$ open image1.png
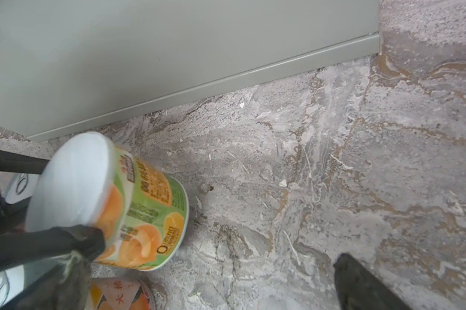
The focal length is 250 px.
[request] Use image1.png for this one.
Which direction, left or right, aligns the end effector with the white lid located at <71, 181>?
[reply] left
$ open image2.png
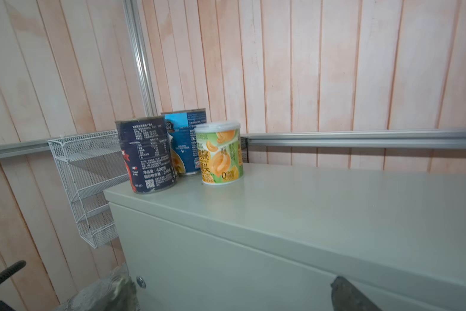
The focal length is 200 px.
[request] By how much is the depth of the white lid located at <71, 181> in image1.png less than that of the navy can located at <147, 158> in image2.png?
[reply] 141 mm
